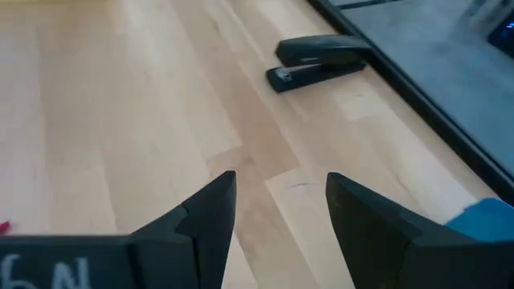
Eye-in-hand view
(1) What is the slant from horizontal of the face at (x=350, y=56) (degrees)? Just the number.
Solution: 86
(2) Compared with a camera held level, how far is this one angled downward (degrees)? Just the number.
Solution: 55
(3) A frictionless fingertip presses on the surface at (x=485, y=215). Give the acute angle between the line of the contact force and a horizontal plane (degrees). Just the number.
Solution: 13
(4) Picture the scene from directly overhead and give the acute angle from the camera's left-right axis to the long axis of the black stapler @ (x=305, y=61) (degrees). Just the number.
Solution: 23
